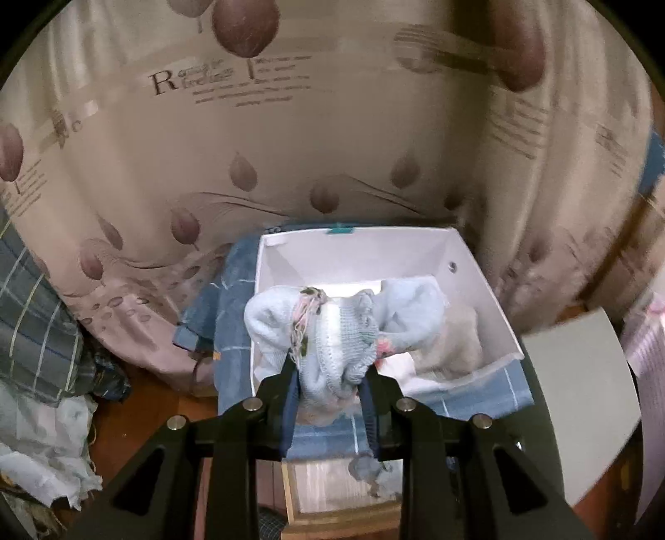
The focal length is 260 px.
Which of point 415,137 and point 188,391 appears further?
point 188,391

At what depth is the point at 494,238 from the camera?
0.357 metres

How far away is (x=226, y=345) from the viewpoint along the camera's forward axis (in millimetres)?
355

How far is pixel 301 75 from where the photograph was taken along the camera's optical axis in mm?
267

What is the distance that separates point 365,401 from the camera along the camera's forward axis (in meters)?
0.089

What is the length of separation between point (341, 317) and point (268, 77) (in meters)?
0.358

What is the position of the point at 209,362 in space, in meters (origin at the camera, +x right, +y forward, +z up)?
(-0.303, 0.575, -0.192)

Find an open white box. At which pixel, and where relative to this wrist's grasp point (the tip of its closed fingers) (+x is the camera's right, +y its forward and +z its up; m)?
(478,290), offset (0.210, 0.184, 0.028)

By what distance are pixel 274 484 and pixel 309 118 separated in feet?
2.881

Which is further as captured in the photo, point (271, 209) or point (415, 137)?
point (271, 209)

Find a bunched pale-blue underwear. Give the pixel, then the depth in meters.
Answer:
(333, 332), 0.108 meters

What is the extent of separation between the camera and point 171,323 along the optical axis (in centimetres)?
55.8

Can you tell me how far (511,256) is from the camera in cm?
35.3

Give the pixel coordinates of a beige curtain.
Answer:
(291, 146)

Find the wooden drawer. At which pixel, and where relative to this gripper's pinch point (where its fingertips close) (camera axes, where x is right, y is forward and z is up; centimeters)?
(324,489), offset (-0.8, 25.8, -37.1)

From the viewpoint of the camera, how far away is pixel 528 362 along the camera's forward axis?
14.63 inches

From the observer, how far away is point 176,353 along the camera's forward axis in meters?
0.566

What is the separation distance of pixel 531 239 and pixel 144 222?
0.768 m

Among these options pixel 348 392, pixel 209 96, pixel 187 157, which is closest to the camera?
pixel 348 392

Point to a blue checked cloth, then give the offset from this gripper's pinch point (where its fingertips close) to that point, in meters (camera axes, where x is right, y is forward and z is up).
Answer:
(232,299), offset (-0.161, 0.278, 0.013)

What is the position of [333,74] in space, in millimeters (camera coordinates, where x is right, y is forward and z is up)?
(6, 268, 299)

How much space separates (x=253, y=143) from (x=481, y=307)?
1.418ft
